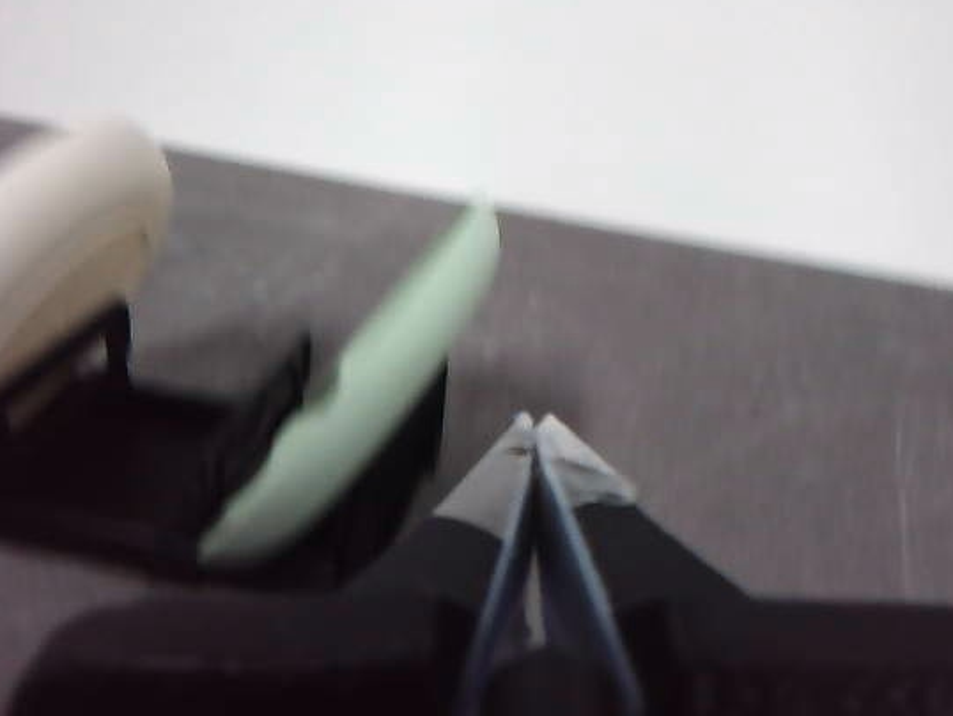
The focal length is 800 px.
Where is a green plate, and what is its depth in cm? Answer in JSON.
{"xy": [353, 387], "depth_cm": 26.6}
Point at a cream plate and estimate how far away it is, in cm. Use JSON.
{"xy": [45, 263], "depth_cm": 31.7}
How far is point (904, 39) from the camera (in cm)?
68.6
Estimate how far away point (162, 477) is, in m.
0.410
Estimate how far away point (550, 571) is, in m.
0.109
